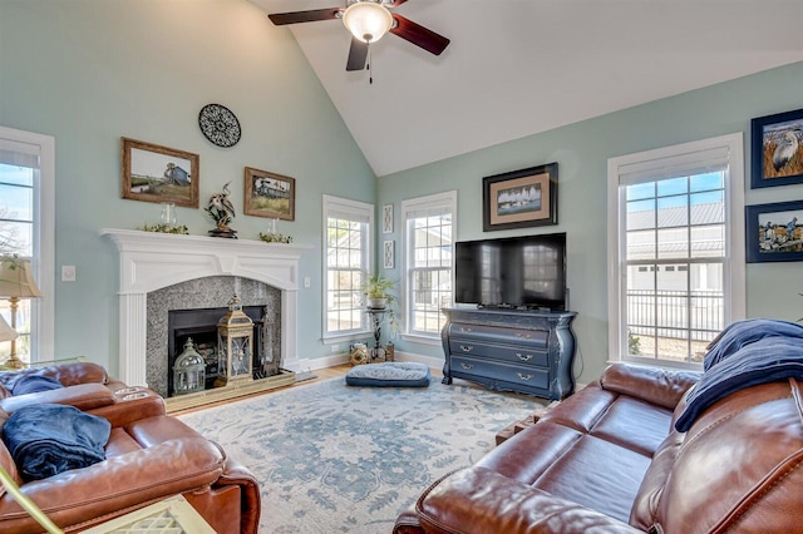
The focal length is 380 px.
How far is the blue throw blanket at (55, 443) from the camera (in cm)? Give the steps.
Edges: (0, 431), (111, 431)
Actual span ≈ 38.1 cm
Span in the image = 111 - 0 = 111 px
Depth = focal length * actual span / span in the image = 380 * 38.1 / 111 = 130.4 cm
